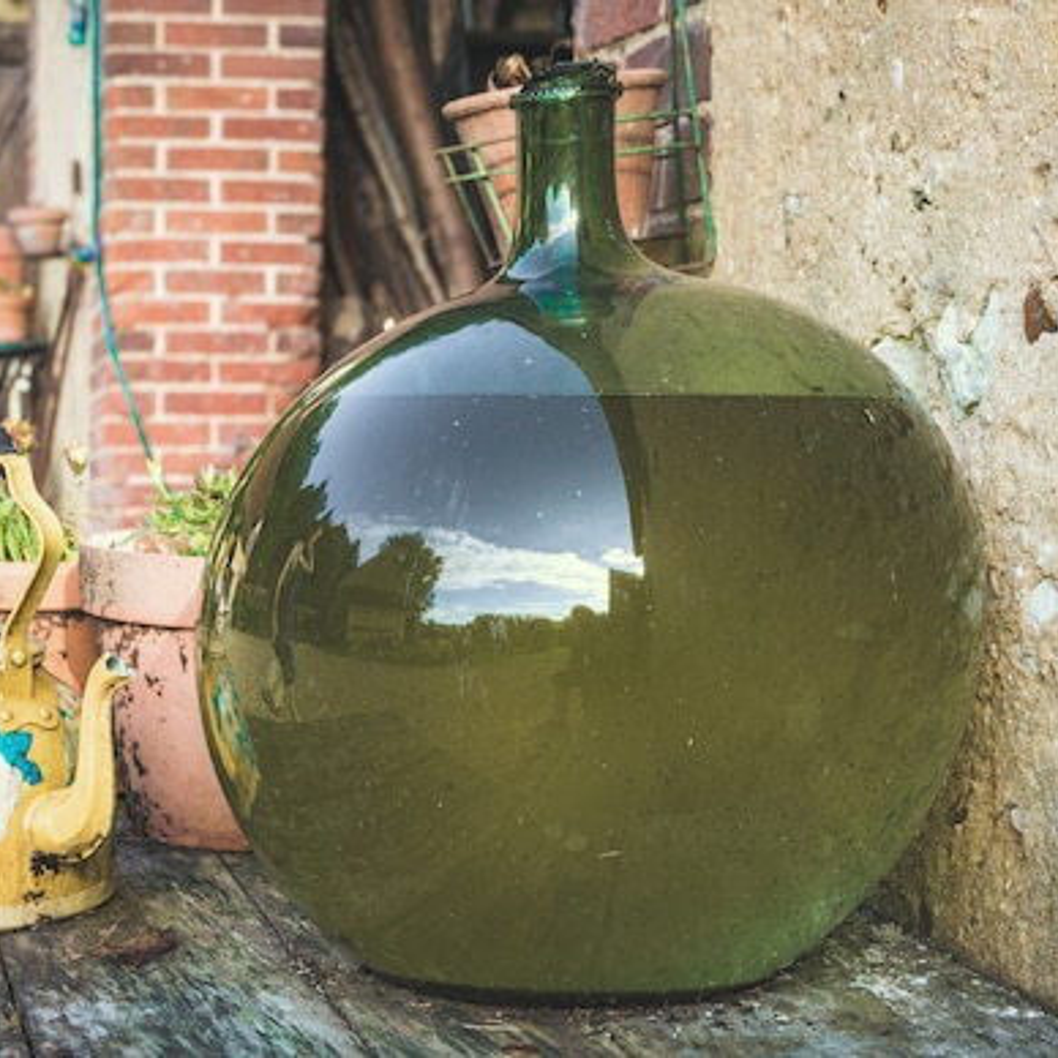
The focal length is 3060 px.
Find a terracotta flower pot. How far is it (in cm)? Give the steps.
Location: (159, 691)
Opposite edges: (121, 533), (192, 846)
Apparent span = √((192 - 121)² + (846 - 533)²) = 321 px
Physical span ≈ 18.4 cm
Distance from the camera = focal length × physical span / apparent span = 3060 × 18.4 / 321 = 175.4 cm
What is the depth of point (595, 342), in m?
1.385
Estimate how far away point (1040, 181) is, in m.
1.477
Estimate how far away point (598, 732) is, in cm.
131.6
